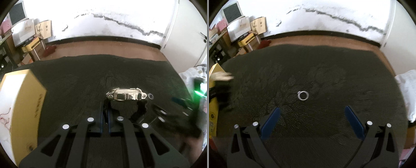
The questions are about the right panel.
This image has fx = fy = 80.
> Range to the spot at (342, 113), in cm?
13.7
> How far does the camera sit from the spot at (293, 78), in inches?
7.2
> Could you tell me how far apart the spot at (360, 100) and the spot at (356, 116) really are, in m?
0.087
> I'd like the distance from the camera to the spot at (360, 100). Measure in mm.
146
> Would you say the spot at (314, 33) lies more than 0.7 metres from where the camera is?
Yes
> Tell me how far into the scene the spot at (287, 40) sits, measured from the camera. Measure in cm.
117.4
